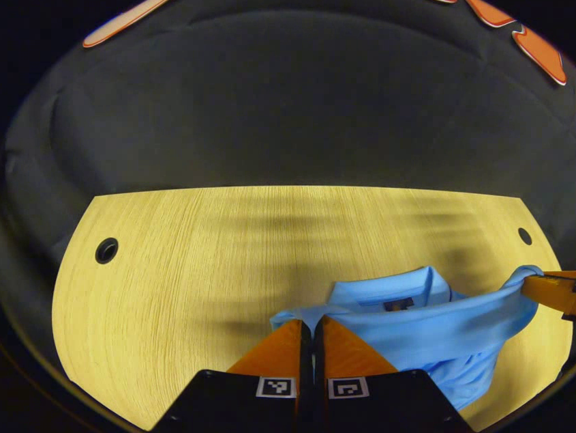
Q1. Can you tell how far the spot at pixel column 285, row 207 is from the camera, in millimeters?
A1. Approximately 352 mm.

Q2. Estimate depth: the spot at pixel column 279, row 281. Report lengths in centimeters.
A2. Approximately 26.2 cm.

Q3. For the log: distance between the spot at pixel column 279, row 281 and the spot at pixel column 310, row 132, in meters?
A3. Approximately 0.220 m.

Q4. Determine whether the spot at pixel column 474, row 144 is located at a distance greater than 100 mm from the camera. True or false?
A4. True.

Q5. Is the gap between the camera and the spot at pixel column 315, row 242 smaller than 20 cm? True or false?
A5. False.

